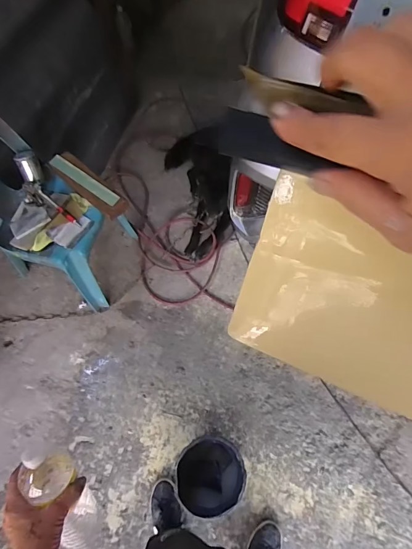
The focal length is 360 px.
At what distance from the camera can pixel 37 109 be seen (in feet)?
4.75

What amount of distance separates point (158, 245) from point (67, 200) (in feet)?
1.60

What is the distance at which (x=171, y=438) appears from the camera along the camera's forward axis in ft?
4.37

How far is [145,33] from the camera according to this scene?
2.13 m

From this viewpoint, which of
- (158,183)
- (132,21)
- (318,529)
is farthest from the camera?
(132,21)

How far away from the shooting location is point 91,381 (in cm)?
137.2

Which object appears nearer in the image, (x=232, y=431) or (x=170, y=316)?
(x=232, y=431)

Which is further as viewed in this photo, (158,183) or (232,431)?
(158,183)

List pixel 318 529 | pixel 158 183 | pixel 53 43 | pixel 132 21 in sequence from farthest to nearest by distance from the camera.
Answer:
pixel 132 21 → pixel 158 183 → pixel 53 43 → pixel 318 529

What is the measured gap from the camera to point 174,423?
1.36 m

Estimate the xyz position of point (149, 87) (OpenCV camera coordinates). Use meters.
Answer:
(-0.347, -1.147, 2.202)

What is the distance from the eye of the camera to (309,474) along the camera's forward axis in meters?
1.29

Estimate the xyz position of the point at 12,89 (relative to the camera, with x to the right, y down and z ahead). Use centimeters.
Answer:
(-73.4, -69.9, 135.7)

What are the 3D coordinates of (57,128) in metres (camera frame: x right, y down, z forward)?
(-0.635, -0.625, 1.535)

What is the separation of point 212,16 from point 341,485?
2487 mm

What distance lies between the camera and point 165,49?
85.16 inches

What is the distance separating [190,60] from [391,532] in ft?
8.32

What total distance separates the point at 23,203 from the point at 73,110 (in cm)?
54.4

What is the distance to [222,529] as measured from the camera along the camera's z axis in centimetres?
120.6

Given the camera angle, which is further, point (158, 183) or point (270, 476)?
point (158, 183)

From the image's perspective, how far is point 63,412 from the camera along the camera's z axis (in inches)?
51.83

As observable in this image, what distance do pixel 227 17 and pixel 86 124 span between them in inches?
47.15

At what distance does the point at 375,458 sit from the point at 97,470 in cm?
100.9
